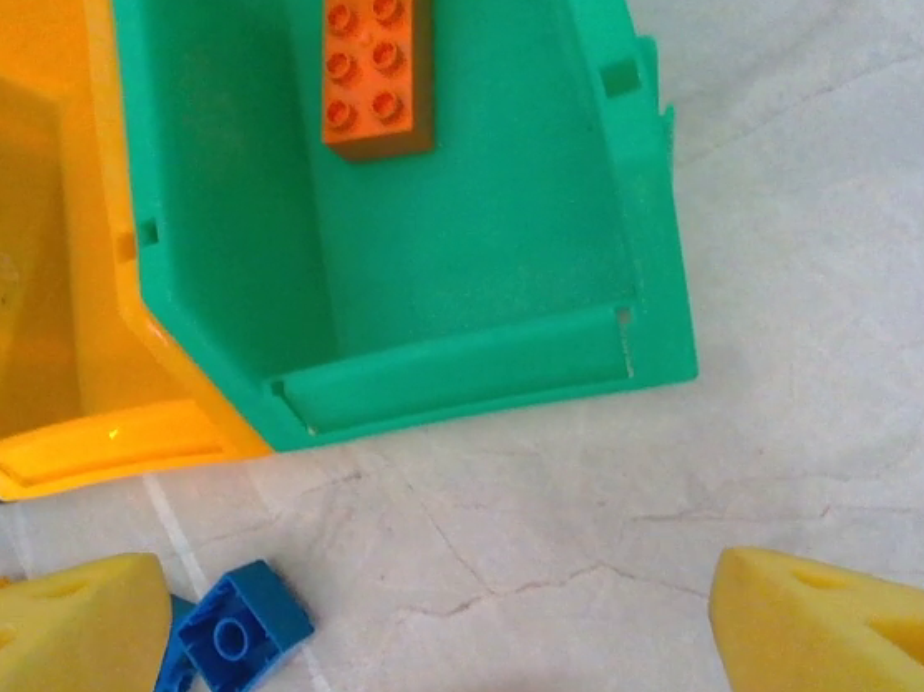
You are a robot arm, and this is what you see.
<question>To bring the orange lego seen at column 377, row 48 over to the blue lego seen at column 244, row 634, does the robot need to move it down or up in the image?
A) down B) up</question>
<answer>A)</answer>
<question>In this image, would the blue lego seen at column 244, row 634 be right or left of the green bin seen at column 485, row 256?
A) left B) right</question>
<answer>A)</answer>
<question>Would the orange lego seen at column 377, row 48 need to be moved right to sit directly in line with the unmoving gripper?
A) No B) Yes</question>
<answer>B)</answer>
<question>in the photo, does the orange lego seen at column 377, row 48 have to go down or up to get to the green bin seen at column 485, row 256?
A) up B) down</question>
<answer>B)</answer>
